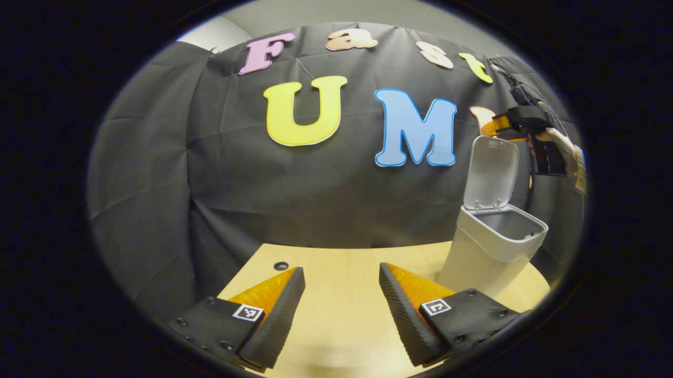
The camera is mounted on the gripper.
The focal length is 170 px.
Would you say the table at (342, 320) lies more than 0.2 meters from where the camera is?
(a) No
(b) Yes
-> (b)
